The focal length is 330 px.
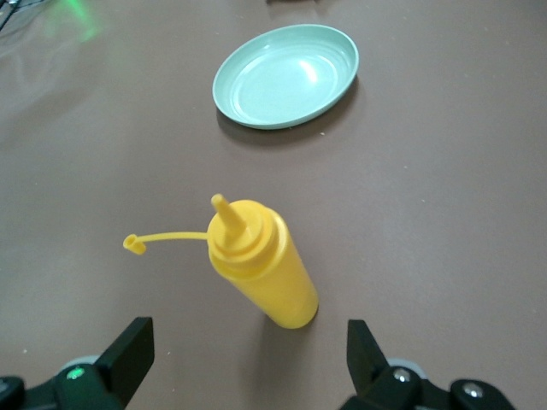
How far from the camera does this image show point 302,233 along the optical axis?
336 mm

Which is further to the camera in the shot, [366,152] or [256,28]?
[256,28]

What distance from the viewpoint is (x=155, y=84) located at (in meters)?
0.55

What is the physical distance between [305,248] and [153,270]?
16.8cm

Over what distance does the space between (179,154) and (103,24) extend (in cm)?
50.2

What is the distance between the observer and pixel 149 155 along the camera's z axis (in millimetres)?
458

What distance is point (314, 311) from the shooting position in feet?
0.93

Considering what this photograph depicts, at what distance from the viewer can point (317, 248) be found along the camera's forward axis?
323mm

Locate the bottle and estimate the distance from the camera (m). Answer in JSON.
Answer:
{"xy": [260, 272], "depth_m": 0.178}

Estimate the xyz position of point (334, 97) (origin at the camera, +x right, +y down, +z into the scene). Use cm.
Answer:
(7.0, -12.8, 38.9)

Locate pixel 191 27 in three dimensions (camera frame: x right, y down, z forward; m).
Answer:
(-0.158, -0.335, 0.614)

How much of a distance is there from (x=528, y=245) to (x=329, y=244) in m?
0.17

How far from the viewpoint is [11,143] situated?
0.57m

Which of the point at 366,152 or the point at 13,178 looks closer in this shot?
the point at 366,152

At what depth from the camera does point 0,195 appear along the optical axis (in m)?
0.50

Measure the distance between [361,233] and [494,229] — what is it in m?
0.11

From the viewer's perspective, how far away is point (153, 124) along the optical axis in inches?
19.38

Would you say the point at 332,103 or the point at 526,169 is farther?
the point at 332,103
